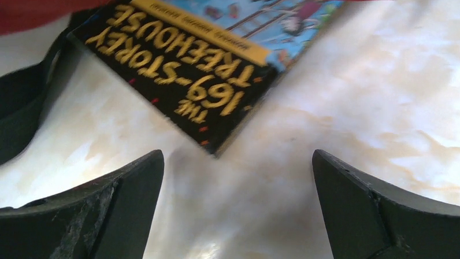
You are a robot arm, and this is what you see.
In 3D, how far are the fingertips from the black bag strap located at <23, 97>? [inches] about 6.0 inches
